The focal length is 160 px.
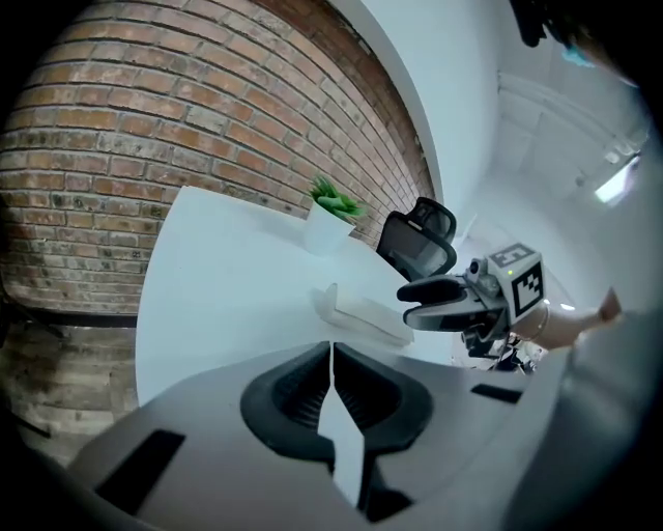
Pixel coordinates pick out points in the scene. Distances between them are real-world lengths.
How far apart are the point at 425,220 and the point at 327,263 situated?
0.685 m

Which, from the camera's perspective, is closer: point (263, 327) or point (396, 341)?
point (263, 327)

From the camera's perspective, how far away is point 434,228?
0.723 metres

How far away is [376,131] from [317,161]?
1.117 feet

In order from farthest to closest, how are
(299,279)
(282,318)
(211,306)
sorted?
1. (299,279)
2. (282,318)
3. (211,306)

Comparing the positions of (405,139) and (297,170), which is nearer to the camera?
(297,170)

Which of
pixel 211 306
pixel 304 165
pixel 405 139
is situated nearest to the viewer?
pixel 211 306

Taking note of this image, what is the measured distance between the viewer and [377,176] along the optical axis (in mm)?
791

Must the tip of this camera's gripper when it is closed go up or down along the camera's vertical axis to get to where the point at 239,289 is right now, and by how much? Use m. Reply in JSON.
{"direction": "up", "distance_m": 0.027}

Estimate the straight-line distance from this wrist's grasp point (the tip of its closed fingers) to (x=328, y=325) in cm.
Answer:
8.7

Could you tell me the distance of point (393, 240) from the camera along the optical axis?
93.6 cm

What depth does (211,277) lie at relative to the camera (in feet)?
0.488

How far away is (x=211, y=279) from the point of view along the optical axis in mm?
147

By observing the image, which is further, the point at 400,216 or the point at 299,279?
the point at 400,216

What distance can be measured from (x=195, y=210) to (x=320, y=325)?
0.962ft

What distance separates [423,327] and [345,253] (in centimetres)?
34.2

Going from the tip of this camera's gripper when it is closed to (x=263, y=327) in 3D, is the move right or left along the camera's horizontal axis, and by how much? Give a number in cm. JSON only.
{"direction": "left", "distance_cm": 7.4}

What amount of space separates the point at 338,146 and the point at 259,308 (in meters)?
0.672

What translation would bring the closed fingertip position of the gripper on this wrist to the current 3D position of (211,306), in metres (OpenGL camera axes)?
(-0.120, 0.015, -0.014)

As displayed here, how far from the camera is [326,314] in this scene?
0.204 metres

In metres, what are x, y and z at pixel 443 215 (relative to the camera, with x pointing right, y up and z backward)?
(0.577, 0.261, -0.682)

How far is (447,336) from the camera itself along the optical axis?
1.283 ft

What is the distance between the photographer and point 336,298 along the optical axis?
210mm

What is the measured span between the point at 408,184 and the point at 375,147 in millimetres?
500

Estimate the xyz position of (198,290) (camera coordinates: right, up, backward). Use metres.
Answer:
(-0.131, -0.024, -0.126)

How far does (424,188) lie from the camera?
3.833ft

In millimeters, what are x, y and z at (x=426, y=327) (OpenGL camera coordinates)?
(113, -73, -163)
